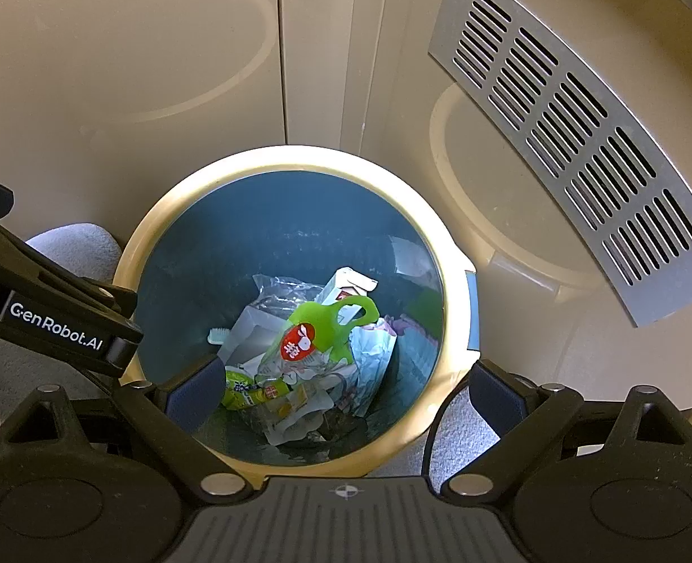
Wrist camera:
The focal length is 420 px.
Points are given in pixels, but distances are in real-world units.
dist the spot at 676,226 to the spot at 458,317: 6.9 inches
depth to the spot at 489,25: 7.9 inches
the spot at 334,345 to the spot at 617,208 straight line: 12.8 inches
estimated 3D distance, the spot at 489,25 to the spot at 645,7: 4.1 inches
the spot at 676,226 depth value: 6.0 inches
